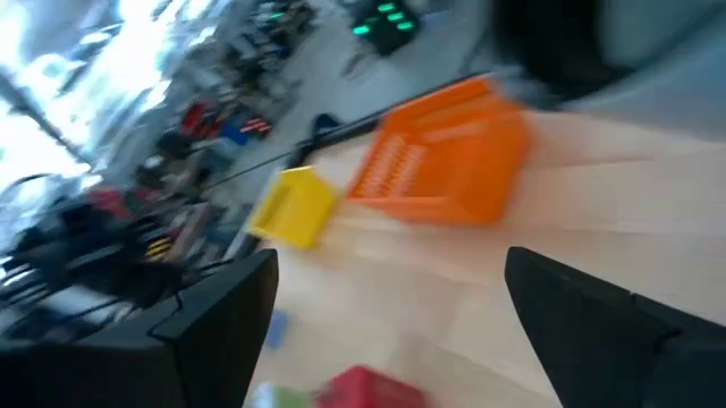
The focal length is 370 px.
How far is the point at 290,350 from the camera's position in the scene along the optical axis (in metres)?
0.400

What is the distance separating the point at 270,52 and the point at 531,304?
4.845m

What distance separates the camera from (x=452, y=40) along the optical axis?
2.660m

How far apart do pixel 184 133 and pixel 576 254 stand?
15.115ft

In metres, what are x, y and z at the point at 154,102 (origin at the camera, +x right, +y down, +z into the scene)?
(-2.255, -1.082, 3.979)

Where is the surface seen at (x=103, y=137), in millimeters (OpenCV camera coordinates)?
(-2694, -669, 3803)

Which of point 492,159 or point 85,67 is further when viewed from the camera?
point 85,67

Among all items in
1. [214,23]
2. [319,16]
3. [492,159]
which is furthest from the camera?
[319,16]

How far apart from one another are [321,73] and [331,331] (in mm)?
4658

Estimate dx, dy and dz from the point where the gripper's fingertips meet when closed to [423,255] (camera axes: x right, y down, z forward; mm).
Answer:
(42, 27, 202)

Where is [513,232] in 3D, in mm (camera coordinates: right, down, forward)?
(104, 21, 250)

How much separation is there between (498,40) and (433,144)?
0.283 m

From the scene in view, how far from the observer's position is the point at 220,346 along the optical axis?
73 mm

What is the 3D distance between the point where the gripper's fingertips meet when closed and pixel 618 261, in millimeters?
145

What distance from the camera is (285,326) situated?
43.9cm

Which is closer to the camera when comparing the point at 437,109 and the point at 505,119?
the point at 505,119

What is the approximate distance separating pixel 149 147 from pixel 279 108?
1556 mm

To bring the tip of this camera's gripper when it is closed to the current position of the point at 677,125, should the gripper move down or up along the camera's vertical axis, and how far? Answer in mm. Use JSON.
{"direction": "up", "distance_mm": 32}

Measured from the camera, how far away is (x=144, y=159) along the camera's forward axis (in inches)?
159.39

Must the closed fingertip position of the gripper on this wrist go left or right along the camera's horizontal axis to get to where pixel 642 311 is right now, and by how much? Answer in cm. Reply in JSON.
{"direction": "right", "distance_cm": 4.0}

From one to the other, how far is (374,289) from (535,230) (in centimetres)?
15.6

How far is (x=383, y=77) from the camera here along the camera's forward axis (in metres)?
3.338

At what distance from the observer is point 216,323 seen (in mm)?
71

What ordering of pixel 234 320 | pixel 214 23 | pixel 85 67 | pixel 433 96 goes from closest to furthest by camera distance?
1. pixel 234 320
2. pixel 433 96
3. pixel 85 67
4. pixel 214 23

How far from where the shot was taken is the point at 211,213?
177.1 centimetres

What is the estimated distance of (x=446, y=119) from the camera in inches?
13.31

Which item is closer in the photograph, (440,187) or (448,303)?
(448,303)
